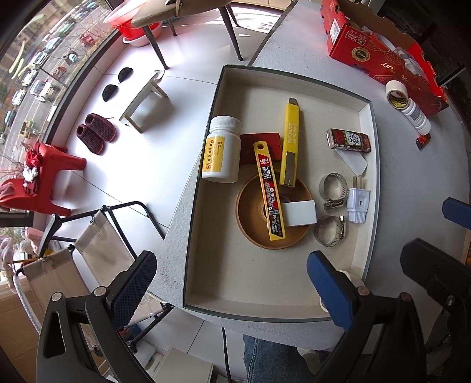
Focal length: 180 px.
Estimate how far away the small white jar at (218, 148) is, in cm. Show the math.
Physical size ≈ 3.4 cm
Edge pixels: (205, 147), (240, 150)
Size in pixels = √((240 − 205)² + (150 − 147)²) = 35 px
Depth = focal length × physical size ÷ size in pixels = 180 × 3.4 ÷ 35 = 17.5 cm
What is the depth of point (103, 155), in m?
0.813
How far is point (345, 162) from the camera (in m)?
0.197
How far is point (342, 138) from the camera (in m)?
0.178
